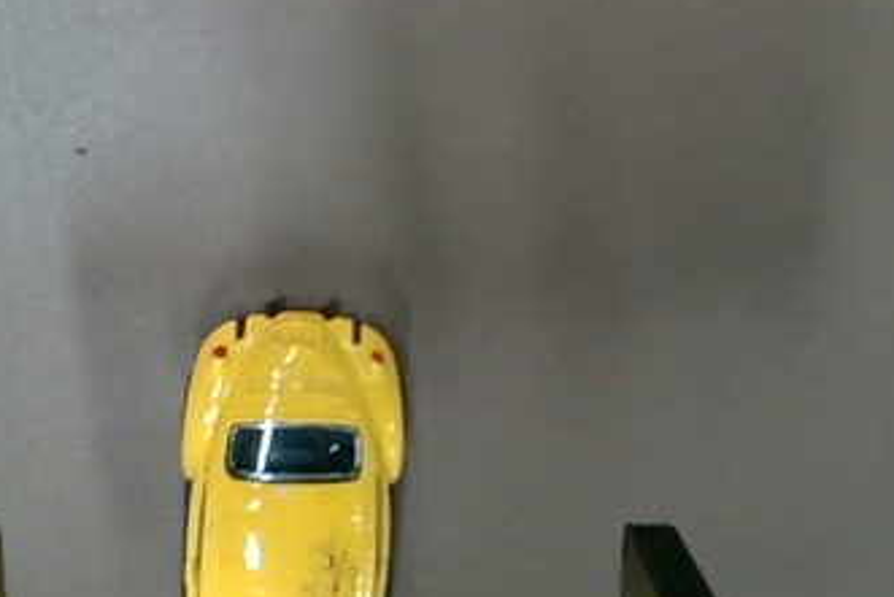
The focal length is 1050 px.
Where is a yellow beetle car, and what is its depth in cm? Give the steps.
Pixel: (293, 433)
Edges: (187, 540), (387, 551)
Apparent size = √((387 - 187)² + (551 - 540)²) = 200 px
Actual size ≈ 3.8 cm
Depth = focal length · actual size / apparent size = 1050 · 3.8 / 200 = 19.9 cm
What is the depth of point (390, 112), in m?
0.211
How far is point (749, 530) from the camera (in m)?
0.230
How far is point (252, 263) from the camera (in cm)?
21.4
